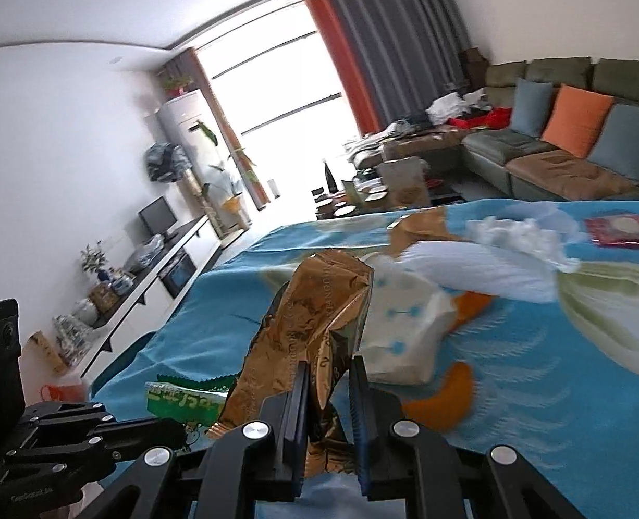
Measured point to point, the surface at column 225, row 111 and the surface at column 82, row 478 are 3.84 m apart.
The real-world distance between the surface at column 69, row 394 and the surface at column 369, row 154 is approximately 2.42 m.
Between the surface at column 441, row 38 and the surface at column 82, row 478, the object deeper in the scene is the surface at column 441, row 38.
The camera sees the surface at column 416, row 103 at a depth of 3.07 m.
